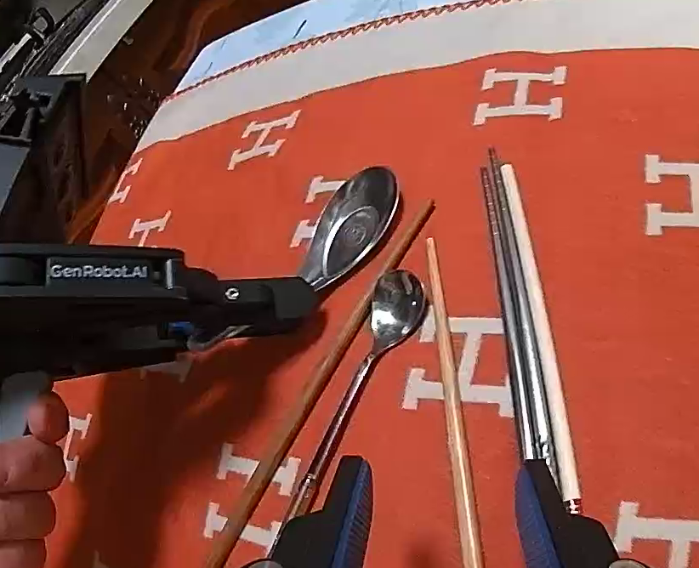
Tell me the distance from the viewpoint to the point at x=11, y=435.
about 6.2 inches
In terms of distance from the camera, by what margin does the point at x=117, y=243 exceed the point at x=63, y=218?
about 7.0 inches
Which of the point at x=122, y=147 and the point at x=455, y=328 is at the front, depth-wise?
the point at x=455, y=328
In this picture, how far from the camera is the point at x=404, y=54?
about 12.8 inches
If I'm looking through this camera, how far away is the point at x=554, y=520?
about 3.3 inches
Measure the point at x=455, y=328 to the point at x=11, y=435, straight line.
about 7.0 inches
